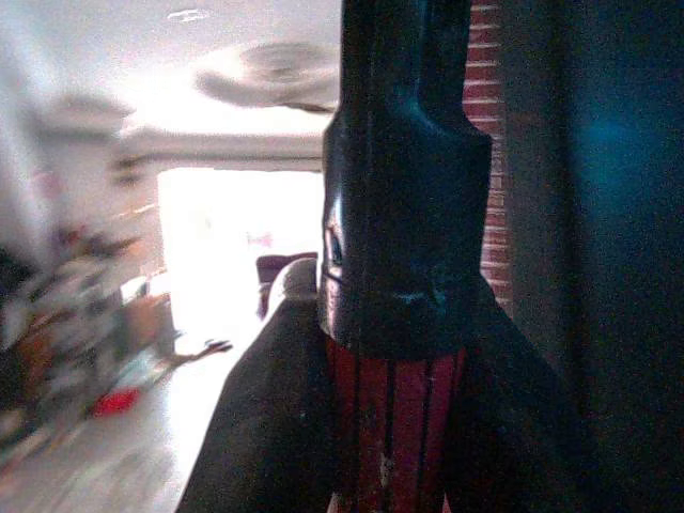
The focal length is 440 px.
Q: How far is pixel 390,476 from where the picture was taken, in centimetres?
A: 6.5 cm.
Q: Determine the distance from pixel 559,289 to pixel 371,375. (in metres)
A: 0.521 m.
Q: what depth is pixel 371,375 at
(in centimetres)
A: 6.1 cm.
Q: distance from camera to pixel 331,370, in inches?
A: 2.6 in.
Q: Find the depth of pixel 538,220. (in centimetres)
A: 51.4 cm.
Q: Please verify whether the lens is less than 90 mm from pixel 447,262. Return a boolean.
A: True
